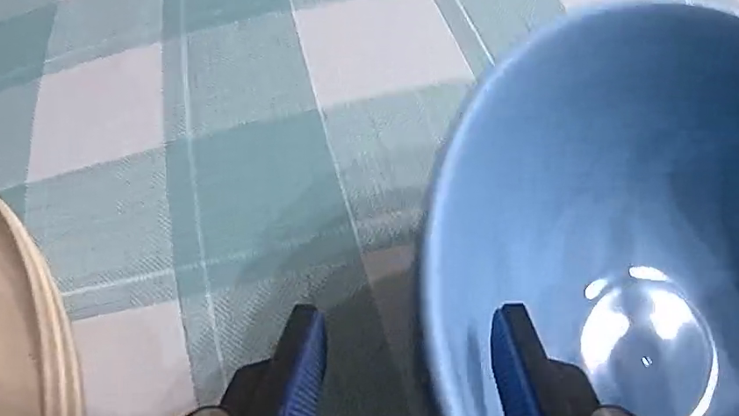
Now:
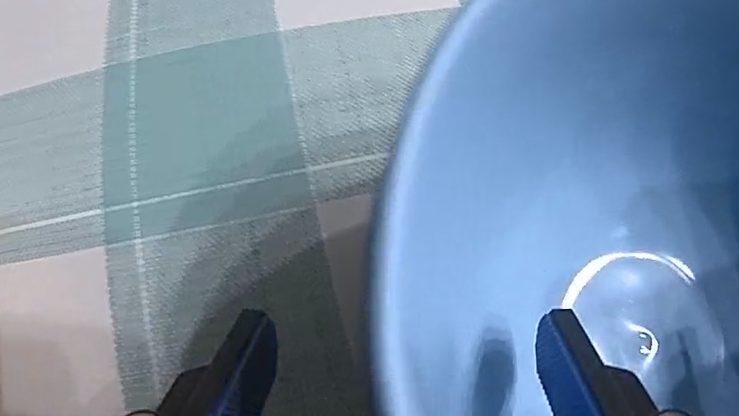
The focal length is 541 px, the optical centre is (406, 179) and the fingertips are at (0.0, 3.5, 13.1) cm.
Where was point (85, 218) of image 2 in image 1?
[158, 277]
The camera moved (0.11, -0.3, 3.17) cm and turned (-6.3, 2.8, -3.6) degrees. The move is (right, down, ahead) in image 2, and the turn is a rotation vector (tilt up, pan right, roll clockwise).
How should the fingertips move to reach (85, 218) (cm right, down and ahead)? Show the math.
Match in image 1: (158, 277)
Lens distortion: too large to triangulate
Depth ≈ 16.4 cm
Right of the camera ≈ -11.2 cm
Down from the camera ≈ 1.4 cm
From the fingertips = (right, down, depth) - fingertips = (-11.2, 1.4, 16.4) - (0.0, 3.5, 13.1) = (-11.2, -2.1, 3.3) cm
If I closed now, would that point be between the fingertips? no
